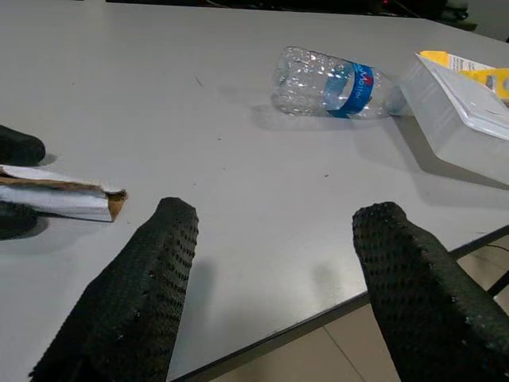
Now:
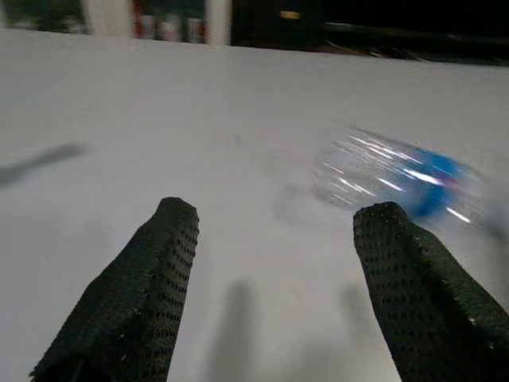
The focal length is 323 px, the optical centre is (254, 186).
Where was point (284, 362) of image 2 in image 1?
[311, 198]
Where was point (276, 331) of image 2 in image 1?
[297, 186]
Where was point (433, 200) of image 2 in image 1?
[361, 96]
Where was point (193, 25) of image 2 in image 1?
out of view
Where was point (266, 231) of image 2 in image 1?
[256, 135]
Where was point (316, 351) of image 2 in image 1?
[327, 189]
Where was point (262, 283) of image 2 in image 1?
[272, 164]
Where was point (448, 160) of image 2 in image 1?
[364, 67]
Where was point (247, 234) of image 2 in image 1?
[243, 139]
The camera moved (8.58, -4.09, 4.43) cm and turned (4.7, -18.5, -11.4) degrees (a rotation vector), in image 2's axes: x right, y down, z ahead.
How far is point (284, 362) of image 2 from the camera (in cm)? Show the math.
Match in image 1: (311, 198)
Lens distortion: small
With the camera's turn undone = (311, 198) rotated by (-4.7, 18.5, 11.4) degrees = (423, 252)
Parallax in x = 423 − 284 = 139 px
Pixels from centre = 423 − 254 = 169 px
Depth = (focal length × move right − pixels from centre × move ahead) / parallax = (323 × 8.58 − 169 × 4.43) / 139 = (2771.34 − 748.67) / 139 = 2022.67 / 139 = 14.6 cm
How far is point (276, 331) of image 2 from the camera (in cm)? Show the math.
Match in image 1: (297, 186)
Lens distortion: small
With the camera's turn undone = (297, 186) rotated by (-4.7, 18.5, 11.4) degrees = (408, 235)
Parallax in x = 408 − 276 = 132 px
Pixels from centre = 408 − 254 = 154 px
Depth = (focal length × move right − pixels from centre × move ahead) / parallax = (323 × 8.58 − 154 × 4.43) / 132 = (2771.34 − 682.22) / 132 = 2089.12 / 132 = 15.8 cm
